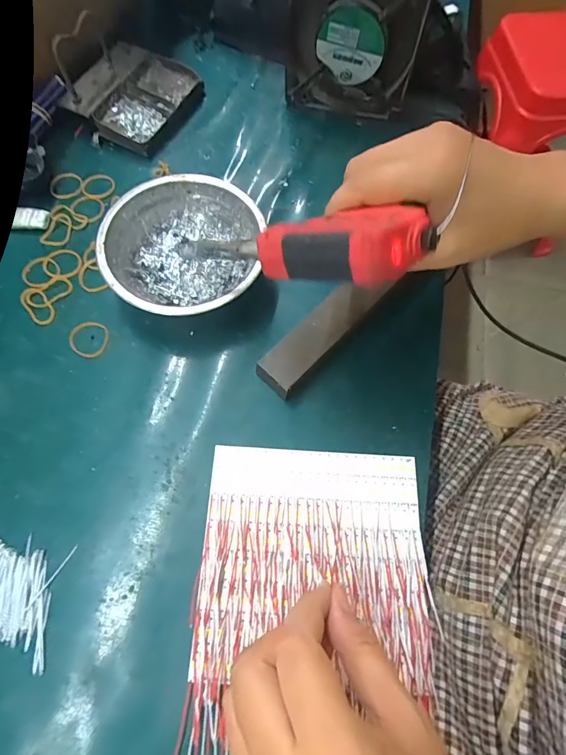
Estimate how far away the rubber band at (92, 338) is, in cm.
31.2
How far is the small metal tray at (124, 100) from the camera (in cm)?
39.7
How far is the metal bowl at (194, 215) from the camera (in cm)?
31.9
